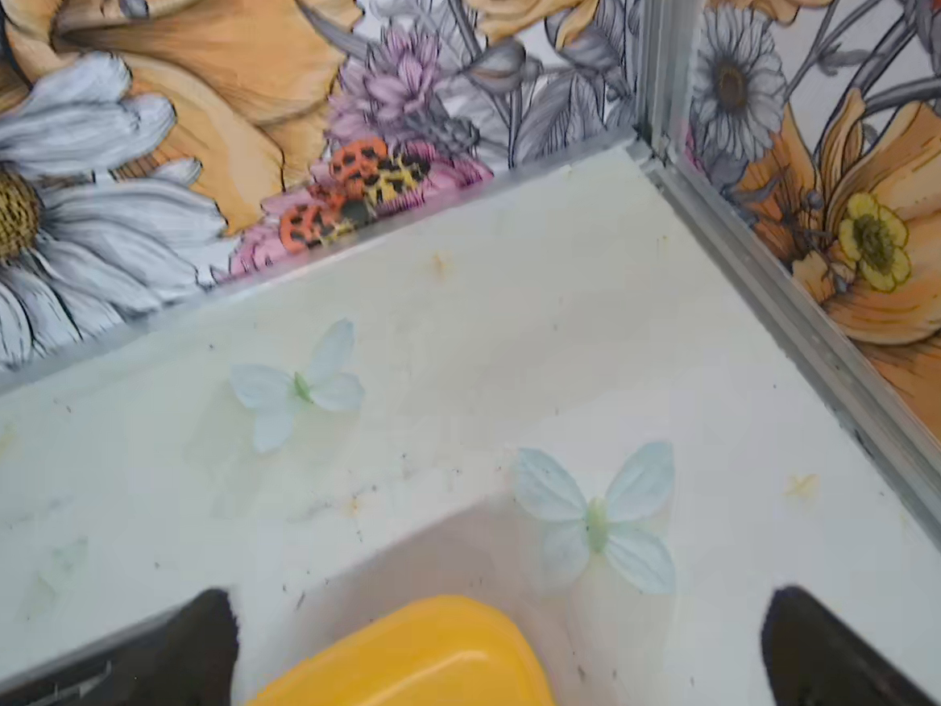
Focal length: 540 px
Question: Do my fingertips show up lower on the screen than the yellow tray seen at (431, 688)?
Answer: No.

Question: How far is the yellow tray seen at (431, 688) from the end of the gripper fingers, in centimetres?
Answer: 24.7 cm away.

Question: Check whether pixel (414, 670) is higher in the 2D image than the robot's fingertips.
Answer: No.

